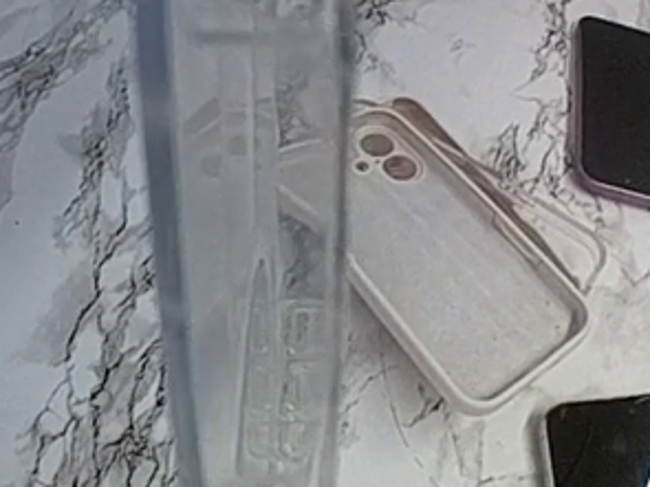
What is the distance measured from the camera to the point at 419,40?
43.4 centimetres

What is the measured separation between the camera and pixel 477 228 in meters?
0.329

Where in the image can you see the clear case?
[243,168]

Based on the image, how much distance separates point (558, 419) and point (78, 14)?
35.7 centimetres

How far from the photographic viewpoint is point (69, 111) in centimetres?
38.5

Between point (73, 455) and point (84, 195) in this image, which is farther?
point (84, 195)

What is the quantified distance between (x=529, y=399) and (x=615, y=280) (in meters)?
0.081

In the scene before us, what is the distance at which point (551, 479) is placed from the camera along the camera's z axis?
0.289m

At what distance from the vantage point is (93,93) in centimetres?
39.3

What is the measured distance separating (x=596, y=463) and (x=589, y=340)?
62 mm

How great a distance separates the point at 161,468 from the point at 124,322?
0.227 feet

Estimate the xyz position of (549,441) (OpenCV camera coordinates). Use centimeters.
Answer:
(9.4, 8.3, 29.5)

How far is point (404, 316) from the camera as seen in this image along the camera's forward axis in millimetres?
300

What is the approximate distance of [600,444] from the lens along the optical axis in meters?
0.297

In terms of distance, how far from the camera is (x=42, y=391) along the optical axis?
0.299 metres

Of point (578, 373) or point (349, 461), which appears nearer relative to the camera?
point (349, 461)

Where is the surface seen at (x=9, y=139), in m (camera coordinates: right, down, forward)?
(-0.169, -0.054, 0.371)

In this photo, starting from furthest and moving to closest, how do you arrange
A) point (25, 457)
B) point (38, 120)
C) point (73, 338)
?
point (38, 120) > point (73, 338) > point (25, 457)
